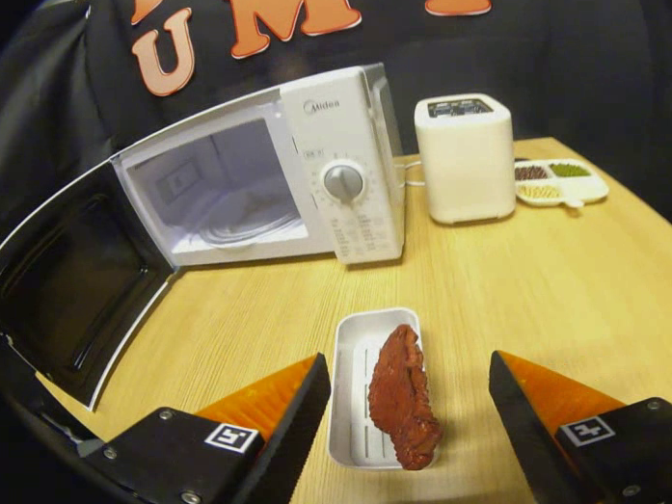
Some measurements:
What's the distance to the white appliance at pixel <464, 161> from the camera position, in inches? 13.2 in
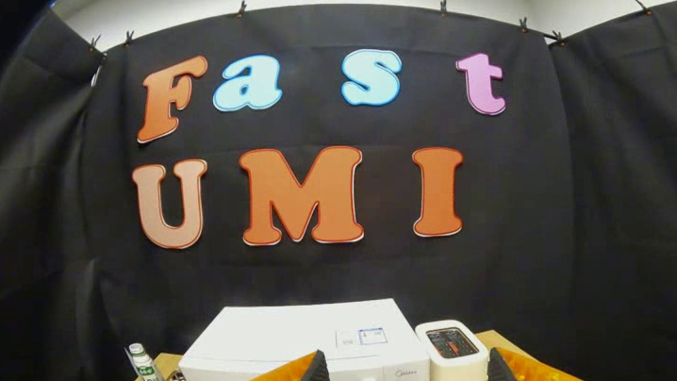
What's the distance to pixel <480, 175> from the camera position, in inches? 34.1 in
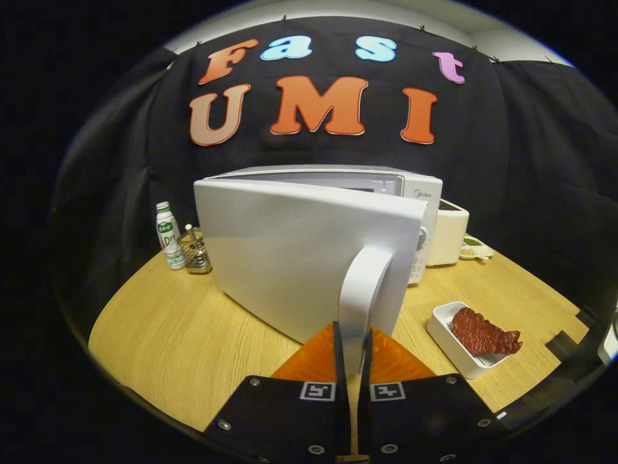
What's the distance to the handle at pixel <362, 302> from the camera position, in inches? 4.5 in
